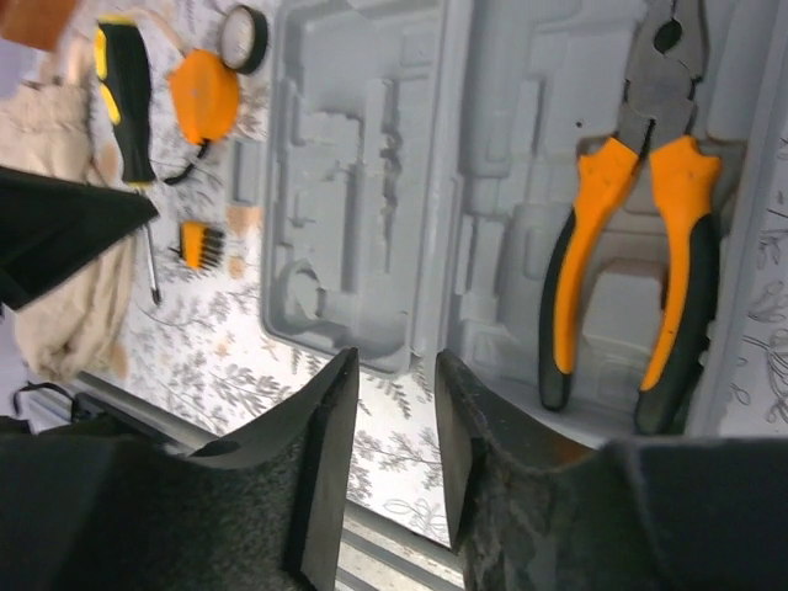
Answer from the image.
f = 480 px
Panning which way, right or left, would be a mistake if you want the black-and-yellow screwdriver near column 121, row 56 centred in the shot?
right

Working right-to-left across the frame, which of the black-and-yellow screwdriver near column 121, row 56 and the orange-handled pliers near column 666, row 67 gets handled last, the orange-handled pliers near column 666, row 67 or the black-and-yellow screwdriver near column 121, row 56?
the black-and-yellow screwdriver

